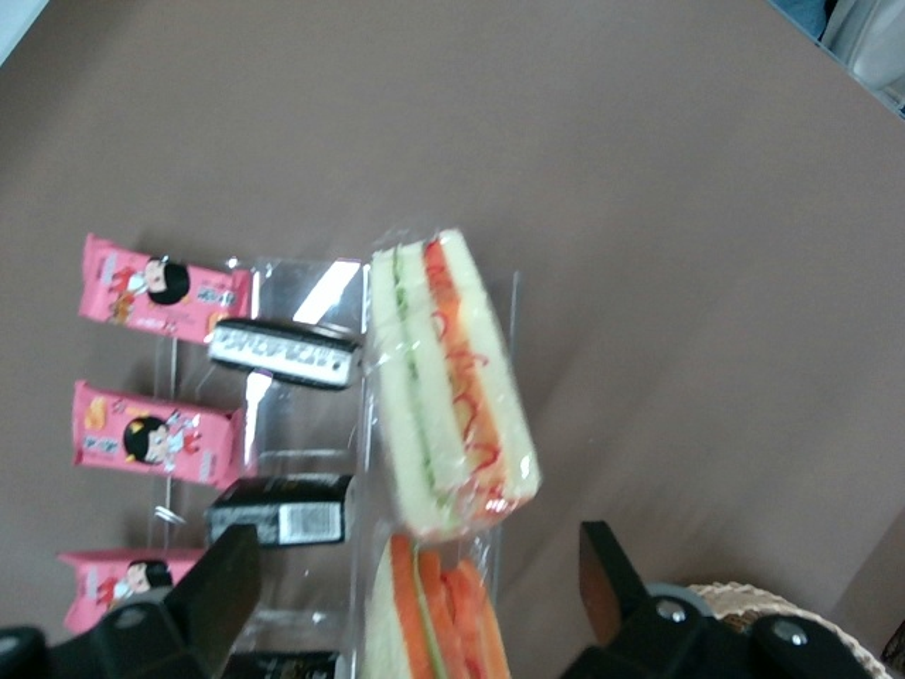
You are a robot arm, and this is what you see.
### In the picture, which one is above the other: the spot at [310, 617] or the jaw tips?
the jaw tips

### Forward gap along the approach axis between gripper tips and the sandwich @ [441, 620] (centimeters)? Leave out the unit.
8.1

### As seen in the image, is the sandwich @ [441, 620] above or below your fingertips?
below

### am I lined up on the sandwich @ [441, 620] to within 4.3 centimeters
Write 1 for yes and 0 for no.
0

